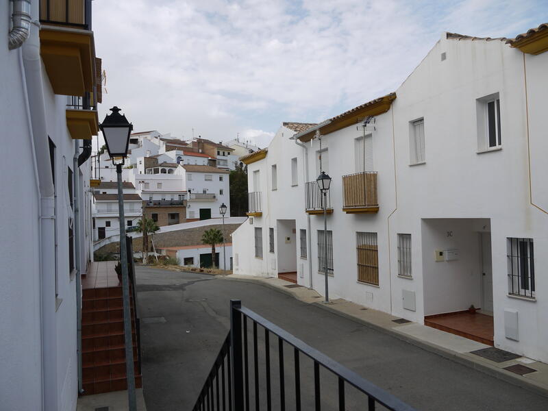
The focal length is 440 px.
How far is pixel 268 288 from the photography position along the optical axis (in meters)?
17.7

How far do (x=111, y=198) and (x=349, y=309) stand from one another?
42594mm

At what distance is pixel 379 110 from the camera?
1223 centimetres

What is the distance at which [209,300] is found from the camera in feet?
49.8

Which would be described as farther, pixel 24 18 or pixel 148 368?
pixel 148 368

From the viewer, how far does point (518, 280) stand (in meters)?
8.57

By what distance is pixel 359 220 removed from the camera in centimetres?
1345

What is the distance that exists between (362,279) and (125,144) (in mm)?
9387

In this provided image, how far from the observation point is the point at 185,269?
1097 inches

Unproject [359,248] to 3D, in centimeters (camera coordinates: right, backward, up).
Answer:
(263, -1350, -133)

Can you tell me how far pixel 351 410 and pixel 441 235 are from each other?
5.86 meters

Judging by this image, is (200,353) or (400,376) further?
(200,353)

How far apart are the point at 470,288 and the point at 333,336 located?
3795 millimetres

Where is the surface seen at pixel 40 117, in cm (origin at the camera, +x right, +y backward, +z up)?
(-169, -320, 64)

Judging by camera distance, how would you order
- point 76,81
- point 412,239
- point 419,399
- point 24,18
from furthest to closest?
1. point 412,239
2. point 419,399
3. point 76,81
4. point 24,18

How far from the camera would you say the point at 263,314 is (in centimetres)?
1276

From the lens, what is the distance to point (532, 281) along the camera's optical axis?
838 cm

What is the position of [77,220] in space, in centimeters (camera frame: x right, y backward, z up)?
(-343, -773, -26)

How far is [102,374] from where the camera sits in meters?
7.29

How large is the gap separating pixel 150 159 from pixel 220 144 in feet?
63.6

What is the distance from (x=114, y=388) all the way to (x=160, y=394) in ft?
2.47

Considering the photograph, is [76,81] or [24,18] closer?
[24,18]

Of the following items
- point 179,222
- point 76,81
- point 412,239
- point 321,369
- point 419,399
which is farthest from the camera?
point 179,222
